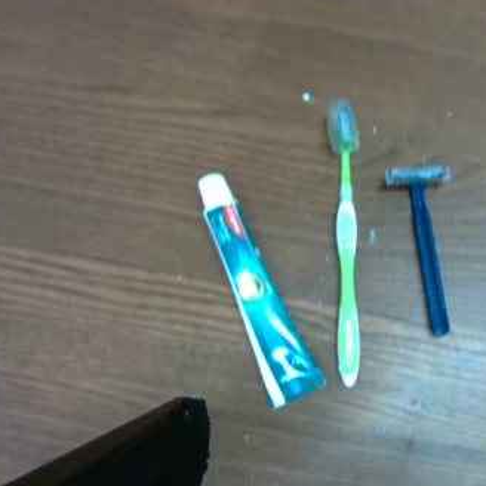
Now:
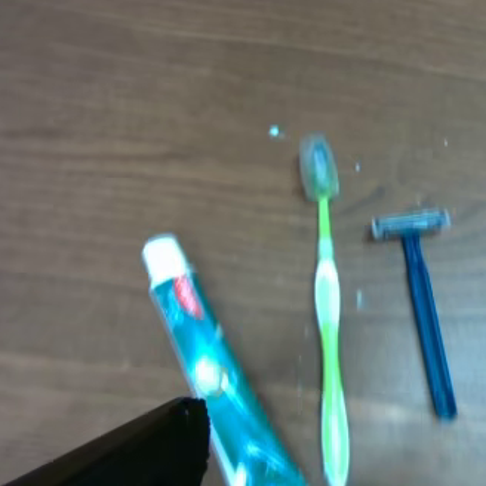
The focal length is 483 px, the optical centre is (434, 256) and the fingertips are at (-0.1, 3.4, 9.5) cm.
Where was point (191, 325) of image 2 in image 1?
[236, 243]
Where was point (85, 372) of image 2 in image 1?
[147, 279]
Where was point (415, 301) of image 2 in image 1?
[418, 239]
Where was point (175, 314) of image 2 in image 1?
[224, 233]
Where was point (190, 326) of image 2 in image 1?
[235, 244]
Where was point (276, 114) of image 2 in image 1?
[308, 83]
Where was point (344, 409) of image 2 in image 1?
[357, 319]
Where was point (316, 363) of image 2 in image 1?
[335, 284]
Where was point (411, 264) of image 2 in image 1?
[416, 209]
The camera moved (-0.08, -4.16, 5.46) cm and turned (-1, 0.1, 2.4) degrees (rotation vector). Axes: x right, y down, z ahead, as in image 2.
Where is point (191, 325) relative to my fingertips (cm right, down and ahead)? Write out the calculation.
In image 1: (236, 243)
Lens distortion: small
With the camera's turn undone = (236, 243) rotated by (1, -0.1, -2.4) degrees = (234, 243)
Disparity in y = 243 - 325 = -82 px
Pixels from centre = 243 - 256 = -13 px
Depth = (focal length · move down - pixels from centre · move ahead) / disparity = (483 · (-4.16) - (-13) · 5.46) / (-82) = (-2009.28 - (-70.98)) / (-82) = -1938.3 / (-82) = 23.6 cm
Right of the camera = (x - centre x) · depth / focal length = (191 - 434) · 23.6 / 483 = -11.9 cm
Down from the camera = (y - centre y) · depth / focal length = (325 - 256) · 23.6 / 483 = 3.4 cm
Offset = (right, down, depth) - fingertips = (-11.9, 3.4, 23.6) - (-0.1, 3.4, 9.5) = (-11.8, 0.0, 14.1) cm
Between the fingers? no
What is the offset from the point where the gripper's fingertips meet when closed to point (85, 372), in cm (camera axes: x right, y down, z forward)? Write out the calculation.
In image 1: (147, 279)
Lens distortion: small
With the camera's turn undone = (147, 279) rotated by (1, -0.1, -2.4) degrees = (147, 283)
Disparity in y = 283 - 372 = -89 px
Pixels from centre = 283 - 256 = 27 px
Depth = (focal length · move down - pixels from centre · move ahead) / disparity = (483 · (-4.16) - 27 · 5.46) / (-89) = (-2009.28 - 147.42) / (-89) = -2156.7 / (-89) = 24.2 cm
Right of the camera ≈ -17.7 cm
Down from the camera ≈ 5.9 cm
Offset = (right, down, depth) - fingertips = (-17.7, 5.9, 24.2) - (-0.1, 3.4, 9.5) = (-17.6, 2.5, 14.7) cm
Between the fingers? no
